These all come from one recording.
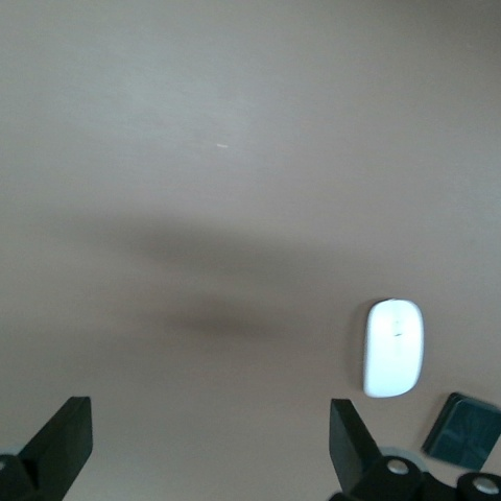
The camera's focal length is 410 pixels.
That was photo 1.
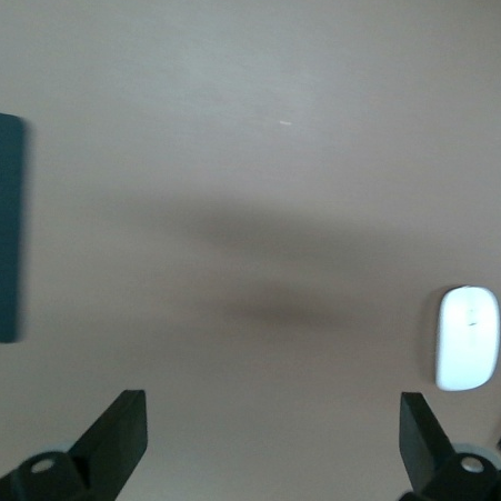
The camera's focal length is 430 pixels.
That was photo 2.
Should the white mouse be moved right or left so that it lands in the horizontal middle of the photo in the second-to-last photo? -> left
